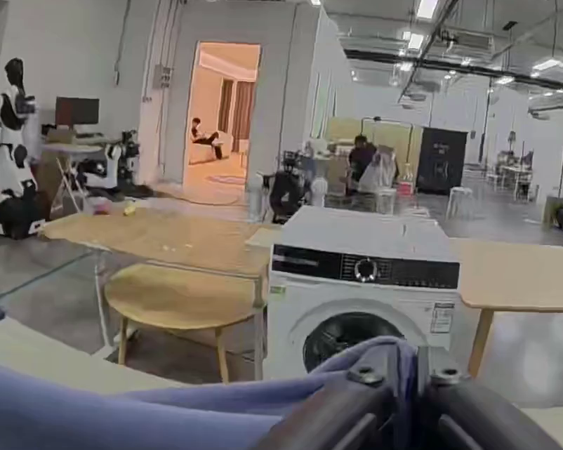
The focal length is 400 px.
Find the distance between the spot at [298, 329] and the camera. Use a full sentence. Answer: The z-distance from the camera to the spot at [298, 329] is 1.27 metres.
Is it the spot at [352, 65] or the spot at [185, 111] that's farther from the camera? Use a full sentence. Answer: As for the spot at [352, 65] and the spot at [185, 111], the farther away is the spot at [352, 65].
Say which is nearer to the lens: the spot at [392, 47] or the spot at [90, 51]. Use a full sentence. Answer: For the spot at [392, 47] versus the spot at [90, 51], closer to the camera is the spot at [90, 51].
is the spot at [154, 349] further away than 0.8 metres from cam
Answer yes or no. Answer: yes
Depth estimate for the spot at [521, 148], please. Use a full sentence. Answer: The picture puts the spot at [521, 148] at a depth of 6.95 metres.
